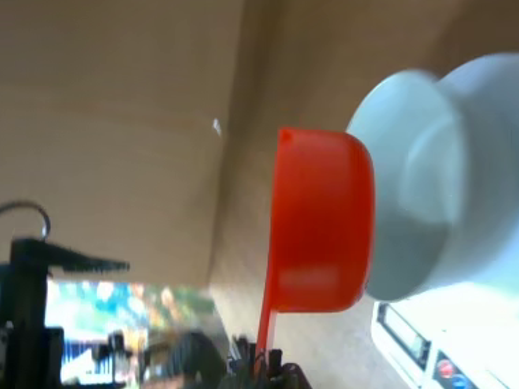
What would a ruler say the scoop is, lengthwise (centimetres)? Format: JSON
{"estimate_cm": 4.8}
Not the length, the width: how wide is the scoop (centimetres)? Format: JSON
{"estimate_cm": 2.6}
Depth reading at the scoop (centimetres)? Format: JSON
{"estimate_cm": 10.8}
